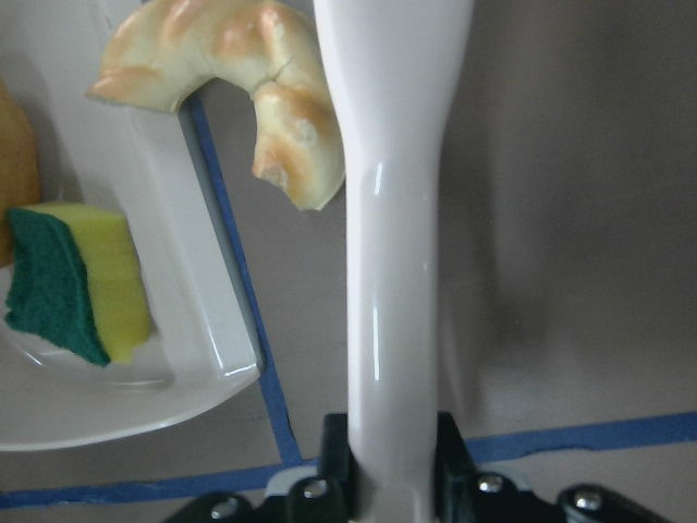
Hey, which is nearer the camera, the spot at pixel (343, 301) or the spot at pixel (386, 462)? The spot at pixel (386, 462)
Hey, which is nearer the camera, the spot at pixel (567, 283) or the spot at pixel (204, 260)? The spot at pixel (567, 283)
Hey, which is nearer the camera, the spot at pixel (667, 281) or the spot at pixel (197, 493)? The spot at pixel (667, 281)
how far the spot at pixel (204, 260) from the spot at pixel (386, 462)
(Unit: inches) About 5 inches
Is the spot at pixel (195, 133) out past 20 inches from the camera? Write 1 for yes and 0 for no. 0
